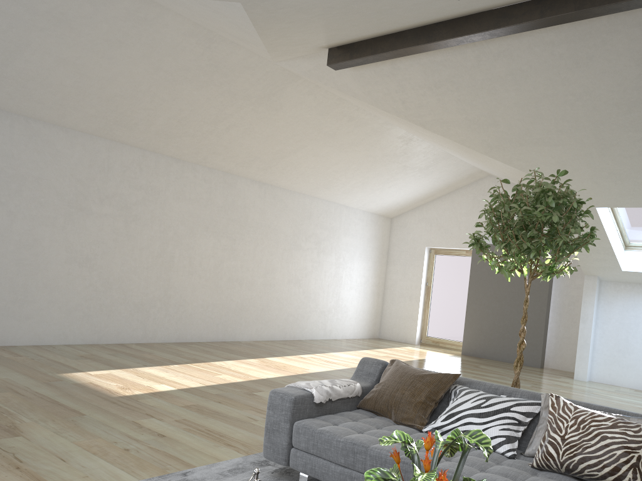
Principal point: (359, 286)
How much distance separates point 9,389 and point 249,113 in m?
4.53

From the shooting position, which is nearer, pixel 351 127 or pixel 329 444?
pixel 329 444

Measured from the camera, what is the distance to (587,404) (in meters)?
2.89

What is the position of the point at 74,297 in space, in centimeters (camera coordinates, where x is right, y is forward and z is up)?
(-374, 730, -14)

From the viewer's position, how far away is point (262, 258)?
9.80 m

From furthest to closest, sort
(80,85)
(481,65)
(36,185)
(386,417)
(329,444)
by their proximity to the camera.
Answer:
(36,185) → (80,85) → (481,65) → (386,417) → (329,444)

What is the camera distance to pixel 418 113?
657cm

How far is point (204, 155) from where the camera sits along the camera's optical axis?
330 inches

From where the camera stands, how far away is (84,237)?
7.34 m

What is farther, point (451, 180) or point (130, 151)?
point (451, 180)

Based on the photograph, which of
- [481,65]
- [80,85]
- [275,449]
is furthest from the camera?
[80,85]

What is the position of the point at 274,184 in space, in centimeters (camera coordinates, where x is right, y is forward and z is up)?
(-149, 983, 181)

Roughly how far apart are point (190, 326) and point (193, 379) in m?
3.05

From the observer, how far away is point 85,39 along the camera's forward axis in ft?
18.6

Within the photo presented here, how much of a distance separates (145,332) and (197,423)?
436 cm

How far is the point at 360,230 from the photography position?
11.9m

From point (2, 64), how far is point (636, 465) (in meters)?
6.70

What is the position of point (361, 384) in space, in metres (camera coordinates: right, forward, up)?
(0.01, 3.56, -0.63)

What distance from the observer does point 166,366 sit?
6.48 m

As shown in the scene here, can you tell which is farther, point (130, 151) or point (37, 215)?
point (130, 151)

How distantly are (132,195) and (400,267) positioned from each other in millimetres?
6330

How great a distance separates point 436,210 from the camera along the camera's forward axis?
12.1m

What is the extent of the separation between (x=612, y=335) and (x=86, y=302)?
7.87 metres
